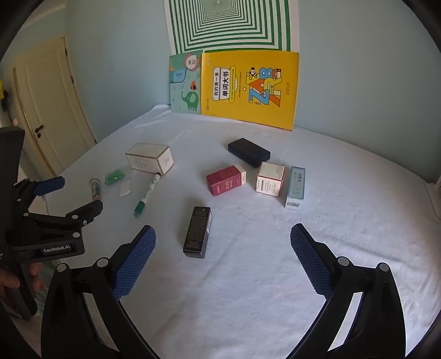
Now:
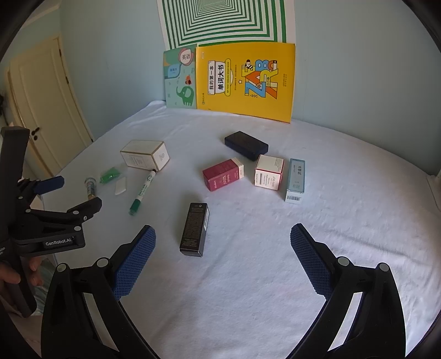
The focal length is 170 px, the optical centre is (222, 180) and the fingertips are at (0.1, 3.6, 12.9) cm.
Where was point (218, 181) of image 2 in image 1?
[221, 187]
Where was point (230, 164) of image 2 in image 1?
[233, 170]
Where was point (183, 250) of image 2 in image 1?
[186, 252]
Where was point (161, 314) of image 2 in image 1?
[162, 313]
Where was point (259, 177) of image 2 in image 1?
[261, 183]
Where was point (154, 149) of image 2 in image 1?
[159, 153]
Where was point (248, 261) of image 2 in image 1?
[248, 263]
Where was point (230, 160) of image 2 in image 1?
[233, 167]
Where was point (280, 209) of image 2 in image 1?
[279, 214]
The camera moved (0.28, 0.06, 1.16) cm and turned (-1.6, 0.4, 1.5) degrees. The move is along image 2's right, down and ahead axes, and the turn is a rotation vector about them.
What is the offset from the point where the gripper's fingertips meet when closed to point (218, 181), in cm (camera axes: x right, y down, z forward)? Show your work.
In image 1: (221, 187)
Lens distortion: small
With the camera's turn undone = (221, 187) rotated by (1.6, -0.4, -1.5) degrees = (220, 182)
Parallax in x = 220 - 218 = 2 px, too small to triangulate
Depth ≈ 28.5 cm
Right of the camera = (x - centre x) × depth / focal length = (218 - 222) × 28.5 / 170 = -0.7 cm
Down from the camera = (y - centre y) × depth / focal length = (181 - 180) × 28.5 / 170 = 0.2 cm
From the fingertips = (right, down, depth) - fingertips = (-0.7, 0.2, 28.5) - (0.1, 3.6, 12.9) = (-0.8, -3.4, 15.6) cm
Between the fingers? no
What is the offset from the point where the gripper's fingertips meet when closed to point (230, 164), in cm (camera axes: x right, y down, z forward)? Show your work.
In image 1: (233, 170)
Lens distortion: small
With the camera's turn undone = (233, 170) rotated by (1.6, -0.4, -1.5) degrees = (232, 165)
Parallax in x = 232 - 230 = 2 px, too small to triangulate
Depth ≈ 29.4 cm
Right of the camera = (x - centre x) × depth / focal length = (230 - 222) × 29.4 / 170 = 1.4 cm
Down from the camera = (y - centre y) × depth / focal length = (164 - 180) × 29.4 / 170 = -2.8 cm
From the fingertips = (right, down, depth) - fingertips = (1.4, -2.8, 29.4) - (0.1, 3.6, 12.9) = (1.3, -6.4, 16.5) cm
Between the fingers? no
